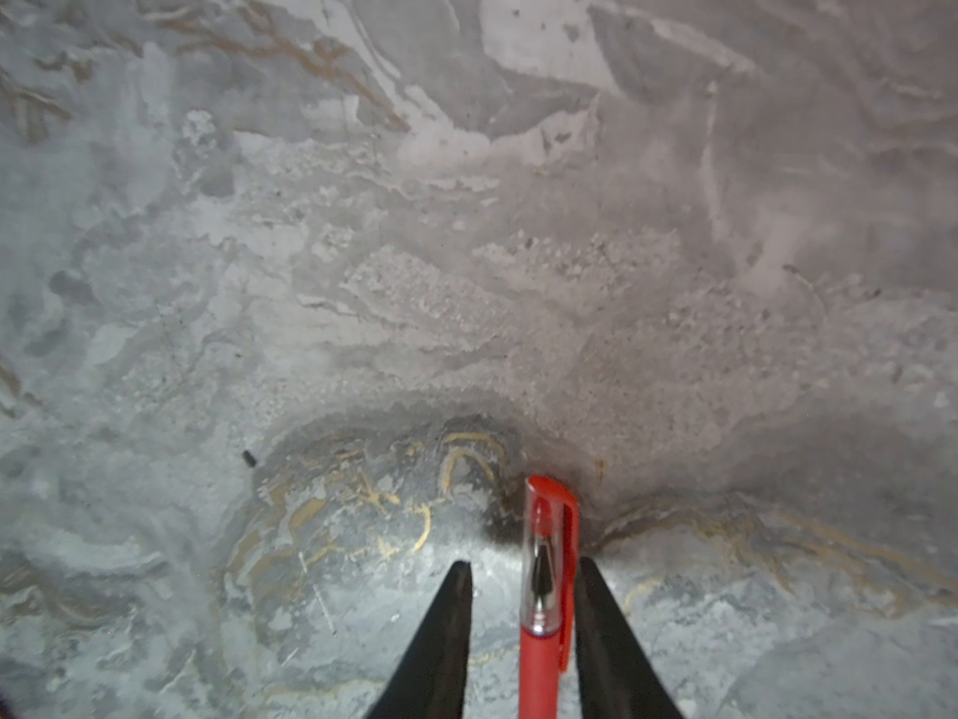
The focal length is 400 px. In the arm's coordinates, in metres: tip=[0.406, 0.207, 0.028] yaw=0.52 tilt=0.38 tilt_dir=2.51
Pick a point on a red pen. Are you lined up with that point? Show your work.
Red pen: pixel (551, 505)
Where the gripper would land: (521, 560)
Offset right in the image ≈ 0.008 m
Offset up in the image ≈ 0.014 m
Image right, in the arm's axes = (cos(yaw), sin(yaw)) = (cos(0.52), sin(0.52)) = (0.868, 0.497)
Image up, in the arm's axes = (-sin(yaw), cos(yaw)) = (-0.497, 0.868)
Move = offset right × image right + offset up × image up = 0.008 × (0.868, 0.497) + 0.014 × (-0.497, 0.868) = (0.000, 0.016) m
Target = tip + move = (0.406, 0.207) + (0.000, 0.016) = (0.406, 0.223) m
Distance to move = √(0.000² + 0.016²) = 0.016 m
Lined up (within 0.02 m)? 0.016 < 0.02, so yes
